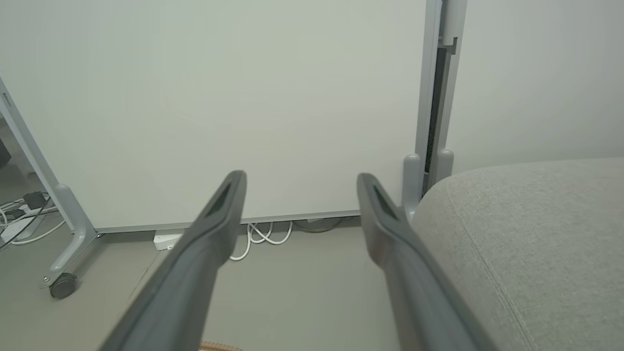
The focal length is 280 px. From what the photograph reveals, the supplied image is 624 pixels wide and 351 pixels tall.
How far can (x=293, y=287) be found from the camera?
2.258 ft

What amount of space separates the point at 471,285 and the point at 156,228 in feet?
2.691

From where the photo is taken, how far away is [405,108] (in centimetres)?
63.1

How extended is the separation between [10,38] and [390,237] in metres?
0.878

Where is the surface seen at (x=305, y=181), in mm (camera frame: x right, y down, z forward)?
(-19, 15, 735)

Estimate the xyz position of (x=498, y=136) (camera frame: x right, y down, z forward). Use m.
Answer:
(0.444, -0.094, 0.671)

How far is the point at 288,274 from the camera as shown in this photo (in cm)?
72.0

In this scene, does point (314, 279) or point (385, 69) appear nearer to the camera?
point (385, 69)

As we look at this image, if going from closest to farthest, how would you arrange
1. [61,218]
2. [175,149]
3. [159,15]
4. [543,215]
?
[543,215] → [159,15] → [175,149] → [61,218]

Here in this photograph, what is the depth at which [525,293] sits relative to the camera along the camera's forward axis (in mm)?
252

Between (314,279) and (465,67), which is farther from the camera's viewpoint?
(314,279)

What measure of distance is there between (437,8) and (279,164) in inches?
18.63

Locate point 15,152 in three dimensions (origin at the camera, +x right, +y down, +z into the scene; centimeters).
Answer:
(-195.0, -15.1, 171.3)

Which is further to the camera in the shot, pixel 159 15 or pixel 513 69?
pixel 513 69

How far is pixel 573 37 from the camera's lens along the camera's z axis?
0.546 meters

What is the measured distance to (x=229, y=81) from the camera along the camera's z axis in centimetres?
59.8

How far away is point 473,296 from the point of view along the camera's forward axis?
288mm

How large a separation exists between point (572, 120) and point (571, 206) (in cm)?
48.6

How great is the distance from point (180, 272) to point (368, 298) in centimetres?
65.1

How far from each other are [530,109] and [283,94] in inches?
22.09

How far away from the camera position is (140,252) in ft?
2.741

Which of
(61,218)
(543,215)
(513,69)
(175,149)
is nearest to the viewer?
(543,215)

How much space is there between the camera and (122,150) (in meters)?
0.687
